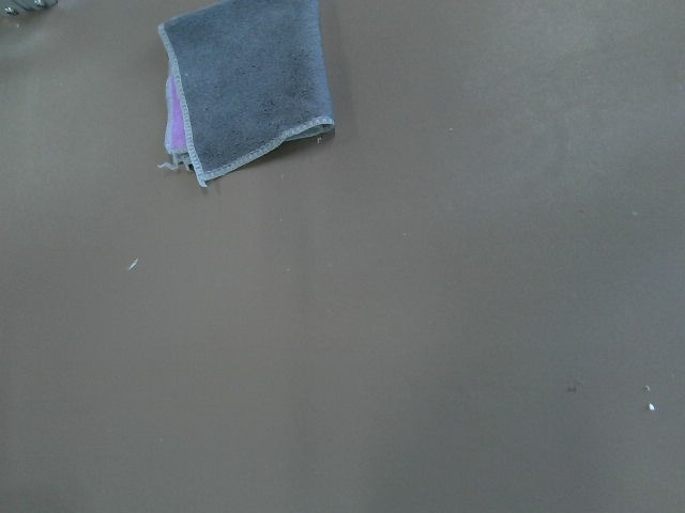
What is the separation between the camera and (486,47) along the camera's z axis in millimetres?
312

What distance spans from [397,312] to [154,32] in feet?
0.98

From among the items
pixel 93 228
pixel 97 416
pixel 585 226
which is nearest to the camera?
pixel 585 226

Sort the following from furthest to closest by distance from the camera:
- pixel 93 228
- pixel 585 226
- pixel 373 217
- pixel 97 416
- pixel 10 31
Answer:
pixel 10 31 > pixel 93 228 > pixel 97 416 > pixel 373 217 > pixel 585 226

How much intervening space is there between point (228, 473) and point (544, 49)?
33.1cm

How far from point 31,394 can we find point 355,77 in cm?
33.8

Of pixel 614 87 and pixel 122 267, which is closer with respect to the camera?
pixel 614 87

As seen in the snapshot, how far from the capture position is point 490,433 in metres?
0.28

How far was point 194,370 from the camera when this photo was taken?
338 millimetres

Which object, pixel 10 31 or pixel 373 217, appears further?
pixel 10 31

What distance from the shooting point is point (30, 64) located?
1.432 feet

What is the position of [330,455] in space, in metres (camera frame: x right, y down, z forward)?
(-0.008, 0.122, 0.300)

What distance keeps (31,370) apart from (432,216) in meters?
0.33

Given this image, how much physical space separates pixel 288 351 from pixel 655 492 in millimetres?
213

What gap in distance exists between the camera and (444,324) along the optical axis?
29.2 centimetres

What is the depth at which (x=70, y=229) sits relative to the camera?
1.284 feet

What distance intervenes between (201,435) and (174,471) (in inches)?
1.23

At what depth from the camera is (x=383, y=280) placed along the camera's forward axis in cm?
30.8

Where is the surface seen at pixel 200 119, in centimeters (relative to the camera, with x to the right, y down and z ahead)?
(-10.4, -9.9, 35.9)

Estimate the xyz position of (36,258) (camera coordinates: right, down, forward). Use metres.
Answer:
(-0.247, 0.003, 0.397)

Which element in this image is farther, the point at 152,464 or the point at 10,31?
the point at 10,31

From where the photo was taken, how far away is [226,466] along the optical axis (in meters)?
0.32

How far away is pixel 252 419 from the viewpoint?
0.32 metres
